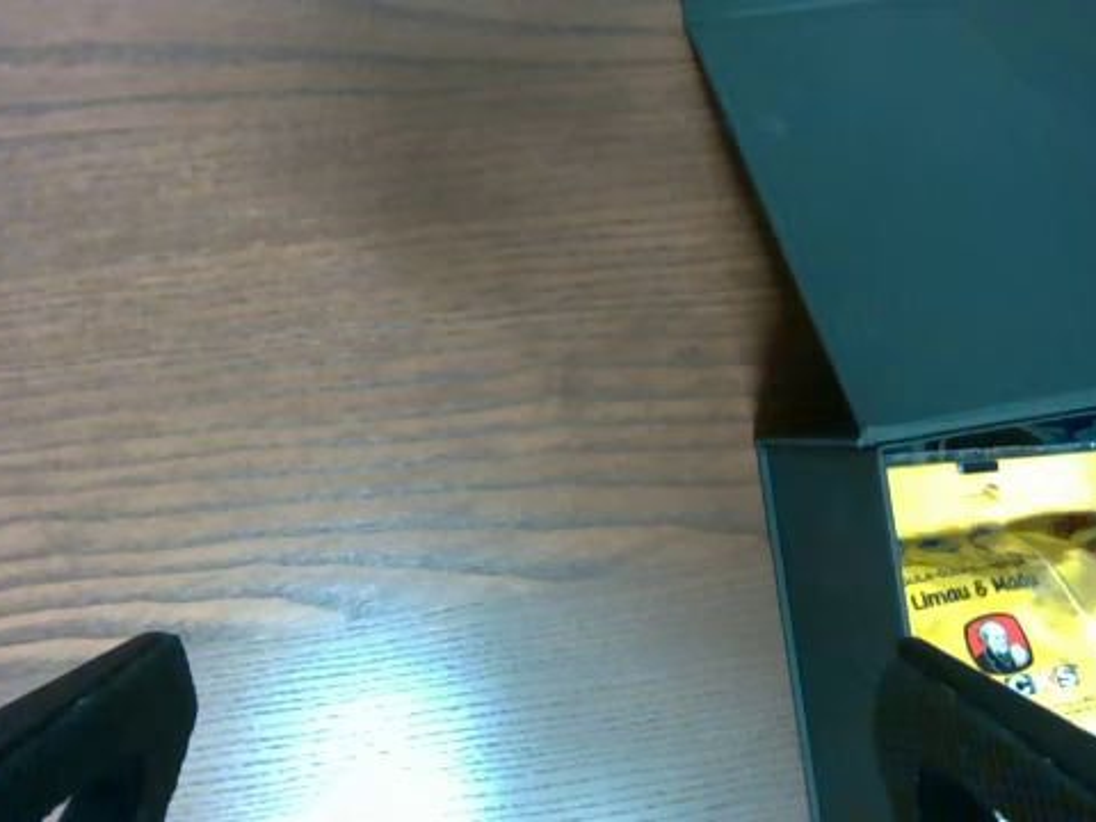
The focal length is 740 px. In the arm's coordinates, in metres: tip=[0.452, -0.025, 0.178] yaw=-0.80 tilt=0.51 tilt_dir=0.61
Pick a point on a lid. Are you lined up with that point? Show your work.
Lid: at (994, 144)
Spot straight below the gripper: (479, 524)
Gap right in the picture: about 0.176 m
Gap up in the picture: about 0.136 m
Picture right, in the arm's axes = (cos(yaw), sin(yaw)) = (cos(-0.80), sin(-0.80)) = (0.697, -0.717)
Picture up, in the arm's axes = (-sin(yaw), cos(yaw)) = (0.717, 0.697)
Move = gap right * picture right + gap up * picture up = 0.176 * (0.697, -0.717) + 0.136 * (0.717, 0.697) = (0.220, -0.031) m
New position = tip + move = (0.452, -0.025) + (0.220, -0.031) = (0.672, -0.056) m
Length of the move = sqrt(0.220^2 + (-0.031)^2) = 0.222 m
Lined up (within 0.02 m)? 0.222 >= 0.02, so no
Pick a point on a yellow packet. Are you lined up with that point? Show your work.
Yellow packet: at (1040, 597)
Spot straight below the gripper: (479, 524)
Gap right in the picture: about 0.165 m
Gap up in the picture: about -0.014 m
Picture right, in the arm's axes = (cos(yaw), sin(yaw)) = (cos(-0.80), sin(-0.80)) = (0.697, -0.717)
Picture up, in the arm's axes = (-sin(yaw), cos(yaw)) = (0.717, 0.697)
Move = gap right * picture right + gap up * picture up = 0.165 * (0.697, -0.717) + (-0.014) * (0.717, 0.697) = (0.105, -0.128) m
New position = tip + move = (0.452, -0.025) + (0.105, -0.128) = (0.557, -0.153) m
Length of the move = sqrt(0.105^2 + (-0.128)^2) = 0.166 m
Lined up (within 0.02 m)? 0.166 >= 0.02, so no
